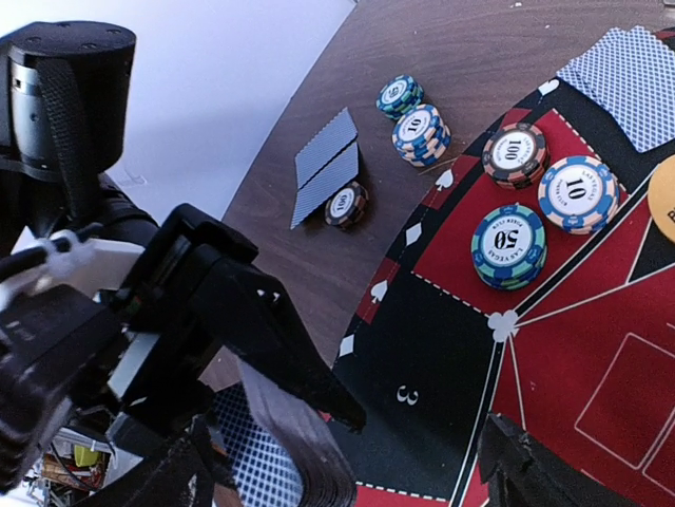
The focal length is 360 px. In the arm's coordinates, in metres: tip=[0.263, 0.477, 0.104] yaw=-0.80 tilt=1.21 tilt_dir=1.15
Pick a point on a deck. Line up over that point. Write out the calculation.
Deck: at (301, 455)
Spot straight below the gripper: (348, 442)
Error right in the picture ≈ -0.011 m
Error up in the picture ≈ -0.004 m
Picture right, in the arm's axes = (cos(yaw), sin(yaw)) = (cos(-0.80), sin(-0.80)) = (0.697, -0.717)
Picture up, in the arm's axes = (-sin(yaw), cos(yaw)) = (0.717, 0.697)
Move = error right × picture right + error up × picture up = -0.011 × (0.697, -0.717) + (-0.004) × (0.717, 0.697) = (-0.011, 0.005) m
Target = tip + move = (0.263, 0.477) + (-0.011, 0.005) = (0.252, 0.482) m
Length of the move = √((-0.011)² + 0.005²) = 0.012 m
Lined up before moving (within 0.02 m)? 0.012 < 0.02, so yes
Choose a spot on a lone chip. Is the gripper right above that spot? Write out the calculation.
Lone chip: at (345, 204)
Spot straight below the gripper: (348, 442)
Error right in the picture ≈ -0.068 m
Error up in the picture ≈ 0.185 m
Picture right, in the arm's axes = (cos(yaw), sin(yaw)) = (cos(-0.80), sin(-0.80)) = (0.697, -0.717)
Picture up, in the arm's axes = (-sin(yaw), cos(yaw)) = (0.717, 0.697)
Move = error right × picture right + error up × picture up = -0.068 × (0.697, -0.717) + 0.185 × (0.717, 0.697) = (0.085, 0.178) m
Target = tip + move = (0.263, 0.477) + (0.085, 0.178) = (0.348, 0.655) m
Length of the move = √(0.085² + 0.178²) = 0.197 m
Lined up (within 0.02 m)? 0.197 ≥ 0.02, so no
